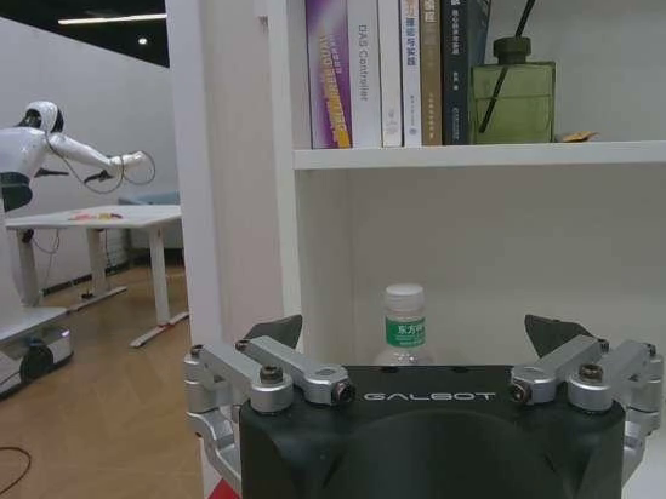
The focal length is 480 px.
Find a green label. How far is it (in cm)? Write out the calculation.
Pixel: (403, 334)
Edges: (386, 333), (423, 333)
Size in the image = 423 - 386 = 37 px
True size ~ 3.8 cm
Depth = focal length * true size / size in the image = 480 * 3.8 / 37 = 49.3 cm
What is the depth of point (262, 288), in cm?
72.1
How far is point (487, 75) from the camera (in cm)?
52.0
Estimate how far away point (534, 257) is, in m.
0.658
